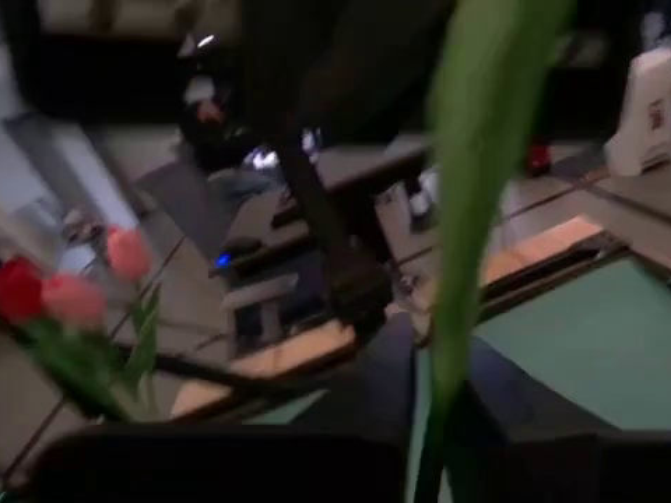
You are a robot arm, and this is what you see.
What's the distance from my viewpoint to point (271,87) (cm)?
About 10.6 centimeters

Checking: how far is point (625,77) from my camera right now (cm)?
About 14.1 centimeters

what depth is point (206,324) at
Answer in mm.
About 3103 millimeters

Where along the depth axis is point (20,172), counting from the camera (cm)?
About 500.6 centimeters

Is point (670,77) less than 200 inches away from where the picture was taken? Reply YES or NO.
YES

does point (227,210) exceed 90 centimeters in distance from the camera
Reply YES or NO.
YES

